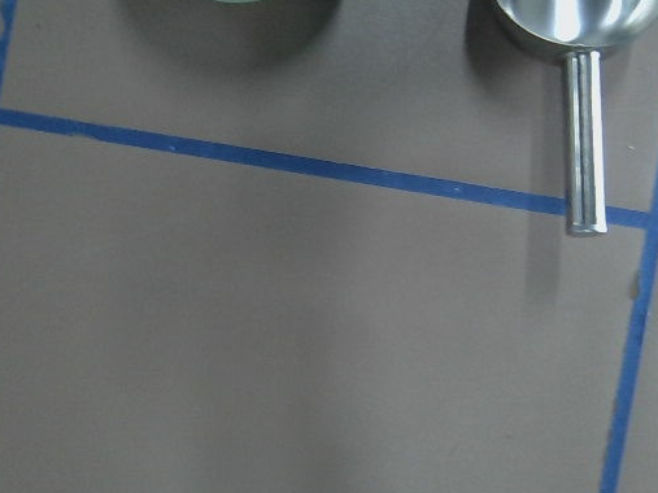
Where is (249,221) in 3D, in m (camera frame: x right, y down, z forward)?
(-0.047, -0.015, 0.357)

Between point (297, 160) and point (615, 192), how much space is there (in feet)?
0.615

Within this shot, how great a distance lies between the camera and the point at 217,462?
35.7 cm

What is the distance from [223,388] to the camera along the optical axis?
35.7 centimetres

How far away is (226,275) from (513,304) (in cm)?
16.9

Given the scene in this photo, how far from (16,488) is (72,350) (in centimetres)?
8.9

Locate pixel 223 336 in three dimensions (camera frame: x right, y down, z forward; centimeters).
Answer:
(-6.2, 5.3, 35.7)

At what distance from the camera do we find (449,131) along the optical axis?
1.148ft

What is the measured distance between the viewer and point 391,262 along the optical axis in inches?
13.84

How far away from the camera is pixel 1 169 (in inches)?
14.43

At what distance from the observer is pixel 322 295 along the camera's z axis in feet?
1.160

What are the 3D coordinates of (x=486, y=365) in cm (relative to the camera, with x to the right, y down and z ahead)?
(9.2, 7.0, 34.8)

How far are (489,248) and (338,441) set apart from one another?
0.144 meters

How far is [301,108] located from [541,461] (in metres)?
0.251

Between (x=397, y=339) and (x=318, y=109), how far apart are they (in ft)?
0.470

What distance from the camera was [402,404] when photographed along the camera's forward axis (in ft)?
1.149

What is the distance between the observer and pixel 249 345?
35.6 cm

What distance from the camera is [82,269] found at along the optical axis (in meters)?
0.363
